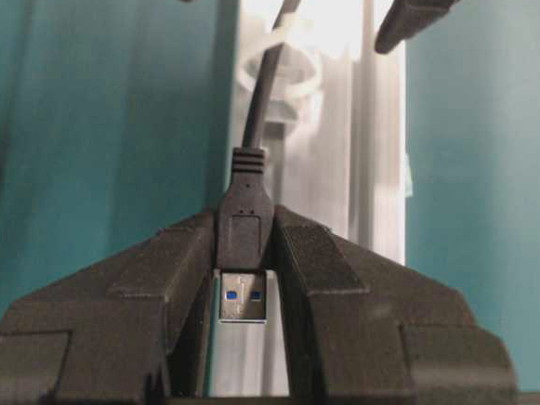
From where the picture was taken, pixel (x=72, y=259) is about 213 millimeters away.
The real-world distance between pixel (x=17, y=338) and pixel (x=364, y=129) is approximately 149 millimeters.
Pixel (x=111, y=187) lies at roughly 220 millimeters from the camera.
The camera sees pixel (x=5, y=354) at a depth of 74 millimeters.
Measured in 3D, the distance from pixel (x=111, y=187) to pixel (x=72, y=259) is 30 millimeters.
In this image, the depth of pixel (x=17, y=338) is roughly 77 millimeters.
